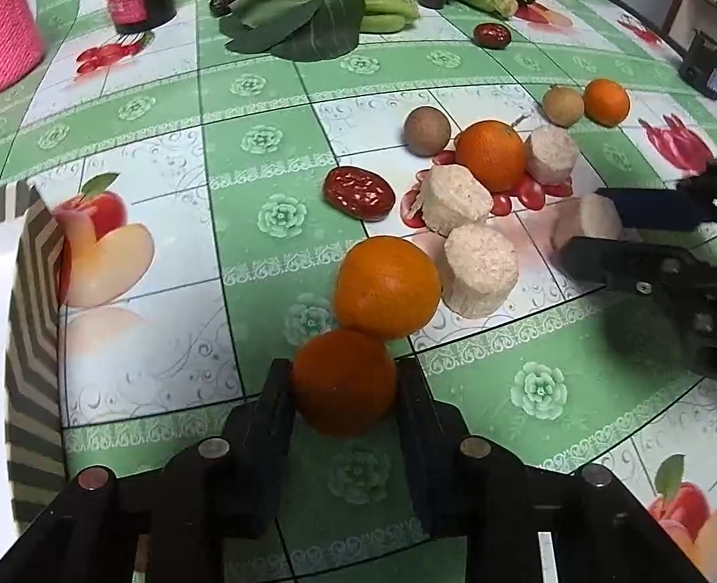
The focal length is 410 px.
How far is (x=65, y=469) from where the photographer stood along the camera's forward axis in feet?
0.342

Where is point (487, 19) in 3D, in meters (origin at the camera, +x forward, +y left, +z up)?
(0.280, -0.114, 0.229)

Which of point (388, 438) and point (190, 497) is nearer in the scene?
point (190, 497)

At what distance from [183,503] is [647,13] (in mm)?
1856

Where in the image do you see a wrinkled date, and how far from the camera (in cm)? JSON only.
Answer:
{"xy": [360, 192], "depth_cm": 15.1}

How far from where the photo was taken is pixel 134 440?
11.4 cm

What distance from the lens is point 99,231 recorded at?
5.97 inches

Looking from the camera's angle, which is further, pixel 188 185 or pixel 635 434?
pixel 188 185

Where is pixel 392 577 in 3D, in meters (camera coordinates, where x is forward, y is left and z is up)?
(0.100, -0.011, -0.085)

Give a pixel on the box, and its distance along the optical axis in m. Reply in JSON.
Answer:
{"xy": [31, 306], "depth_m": 0.106}

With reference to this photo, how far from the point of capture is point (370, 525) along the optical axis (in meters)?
0.108

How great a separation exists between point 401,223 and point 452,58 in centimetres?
15.1

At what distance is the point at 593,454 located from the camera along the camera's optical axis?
0.120 metres

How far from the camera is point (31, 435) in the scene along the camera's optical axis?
0.087 metres

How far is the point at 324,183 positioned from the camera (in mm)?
171

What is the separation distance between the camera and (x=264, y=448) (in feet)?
0.270

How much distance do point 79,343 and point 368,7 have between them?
257 mm

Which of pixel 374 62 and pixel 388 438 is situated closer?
pixel 388 438

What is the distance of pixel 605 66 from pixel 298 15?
0.256 m
